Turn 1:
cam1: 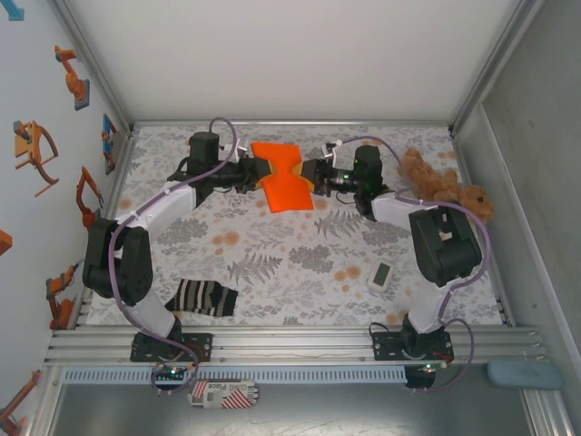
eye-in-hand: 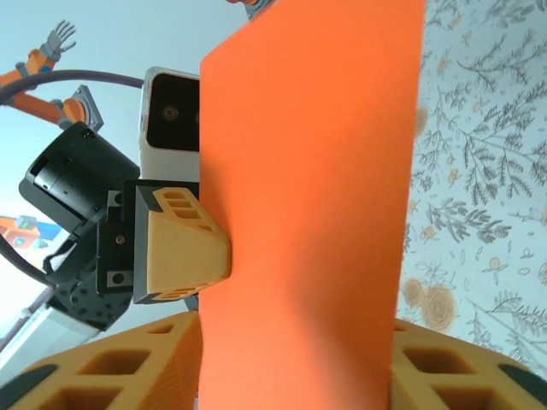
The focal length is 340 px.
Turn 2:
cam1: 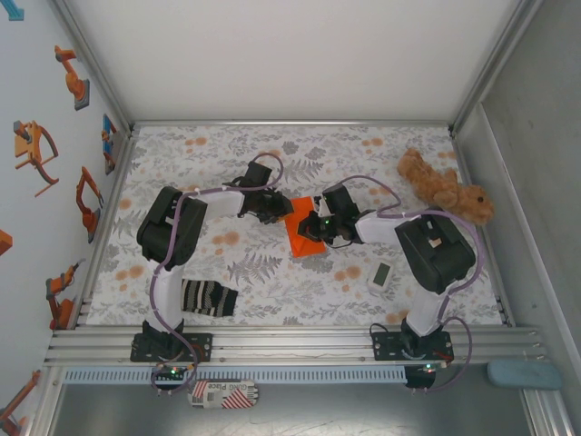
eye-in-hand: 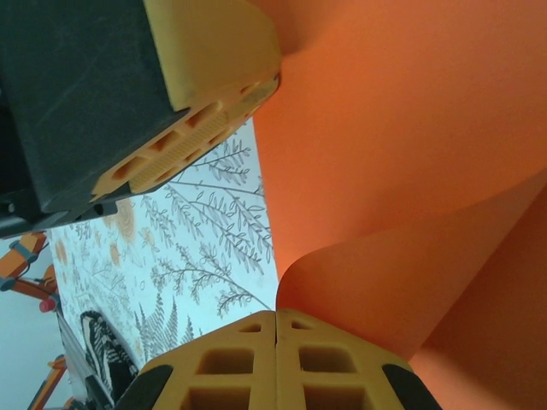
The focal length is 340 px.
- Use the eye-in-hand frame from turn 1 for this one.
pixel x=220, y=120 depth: 13 centimeters
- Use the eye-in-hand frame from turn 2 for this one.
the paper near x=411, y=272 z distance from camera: 7 centimeters
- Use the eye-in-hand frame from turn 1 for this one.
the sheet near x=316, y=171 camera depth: 8 centimeters
